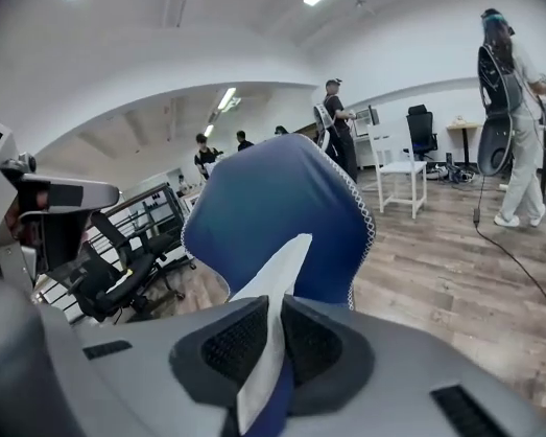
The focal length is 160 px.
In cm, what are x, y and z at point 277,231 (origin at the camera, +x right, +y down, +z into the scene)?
(0.8, 2.6, 31.4)

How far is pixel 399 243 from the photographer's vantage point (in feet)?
3.00

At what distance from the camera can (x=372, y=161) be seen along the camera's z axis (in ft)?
9.43

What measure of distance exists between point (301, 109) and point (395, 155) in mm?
2441

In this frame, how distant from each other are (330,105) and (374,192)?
139.2cm

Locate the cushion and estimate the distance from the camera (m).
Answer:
(277, 193), 0.304 m

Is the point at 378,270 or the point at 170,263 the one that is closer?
the point at 378,270

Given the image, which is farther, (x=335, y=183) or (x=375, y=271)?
(x=375, y=271)

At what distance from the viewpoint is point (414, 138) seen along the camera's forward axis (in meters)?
1.88

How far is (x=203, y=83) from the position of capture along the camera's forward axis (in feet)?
5.21

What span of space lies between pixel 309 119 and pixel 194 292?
4.07 m

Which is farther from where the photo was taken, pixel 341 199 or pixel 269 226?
pixel 269 226

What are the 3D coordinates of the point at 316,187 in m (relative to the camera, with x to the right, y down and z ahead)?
(0.076, -0.054, 0.266)

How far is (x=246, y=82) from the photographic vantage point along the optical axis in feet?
6.26

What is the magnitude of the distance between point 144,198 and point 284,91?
4019mm

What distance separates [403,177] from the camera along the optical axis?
1.95 meters

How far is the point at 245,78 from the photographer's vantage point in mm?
1873

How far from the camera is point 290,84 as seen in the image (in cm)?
235.0
